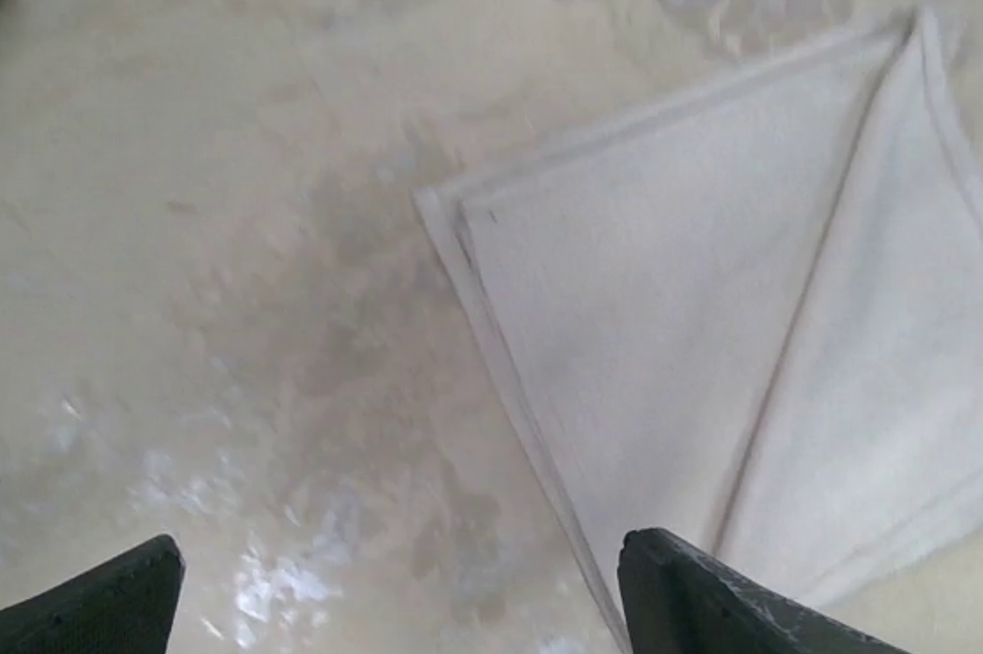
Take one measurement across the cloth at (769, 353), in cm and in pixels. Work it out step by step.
Actual size ≈ 25.0 cm
Edge pixels: (671, 98), (859, 587)
Apparent size = √((859 − 671)² + (587 − 98)²) = 524 px
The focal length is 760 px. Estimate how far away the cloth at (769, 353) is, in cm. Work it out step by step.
Distance from the camera = focal length × actual size ÷ apparent size = 760 × 25.0 ÷ 524 = 36.3 cm
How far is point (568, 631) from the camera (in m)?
0.343
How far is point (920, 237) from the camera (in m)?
0.372
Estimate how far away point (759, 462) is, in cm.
35.7
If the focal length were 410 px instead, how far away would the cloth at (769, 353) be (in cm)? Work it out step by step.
Distance from the camera = focal length × actual size ÷ apparent size = 410 × 25.0 ÷ 524 = 19.6 cm
